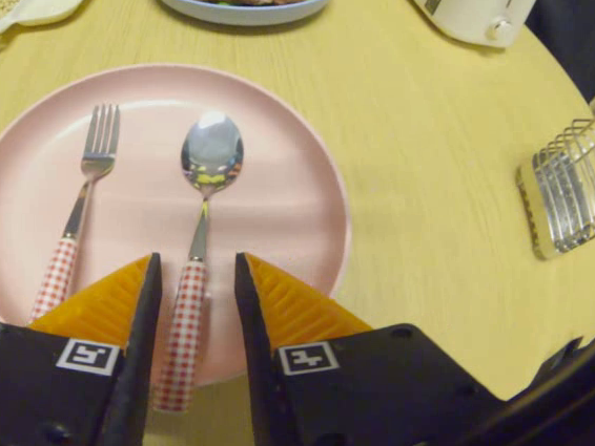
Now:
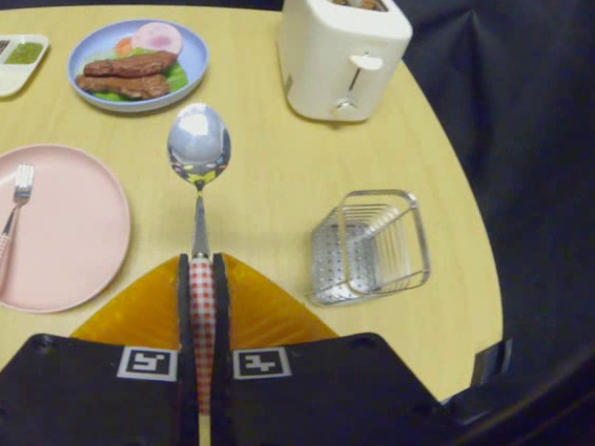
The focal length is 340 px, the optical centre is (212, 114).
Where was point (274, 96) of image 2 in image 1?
[412, 18]
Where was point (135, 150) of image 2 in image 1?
[272, 72]
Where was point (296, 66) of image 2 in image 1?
out of view
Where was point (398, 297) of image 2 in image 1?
[587, 233]
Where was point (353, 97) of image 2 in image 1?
[509, 15]
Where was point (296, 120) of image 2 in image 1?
[446, 43]
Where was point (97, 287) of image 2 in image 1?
hidden
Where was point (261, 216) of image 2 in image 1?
[471, 151]
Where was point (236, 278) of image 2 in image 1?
on the gripper
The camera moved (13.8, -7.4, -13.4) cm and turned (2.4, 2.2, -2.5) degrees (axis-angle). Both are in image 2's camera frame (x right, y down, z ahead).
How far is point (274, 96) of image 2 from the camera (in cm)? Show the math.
Match in image 1: (412, 18)
Lens distortion: too large to triangulate
Estimated depth ≈ 48.7 cm
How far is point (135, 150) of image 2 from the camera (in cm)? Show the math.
Match in image 1: (272, 72)
Lens distortion: too large to triangulate
Estimated depth ≈ 40.2 cm
